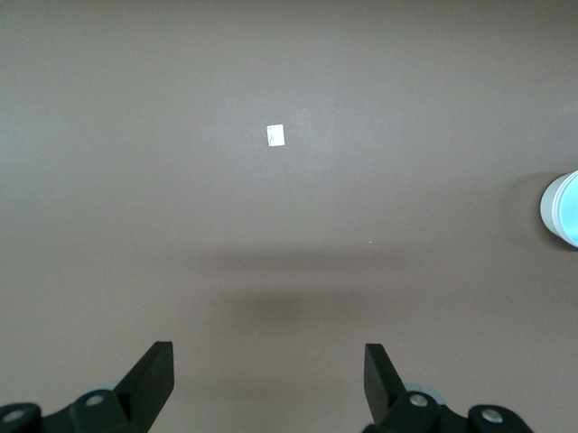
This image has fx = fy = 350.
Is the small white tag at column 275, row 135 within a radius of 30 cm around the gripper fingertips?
No
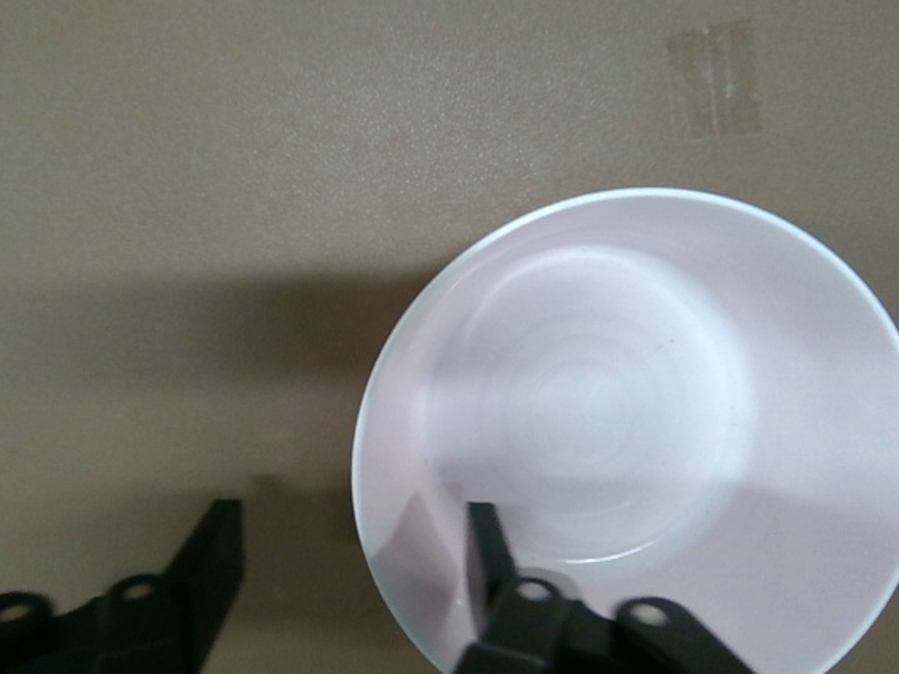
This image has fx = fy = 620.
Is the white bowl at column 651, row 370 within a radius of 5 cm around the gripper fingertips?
No
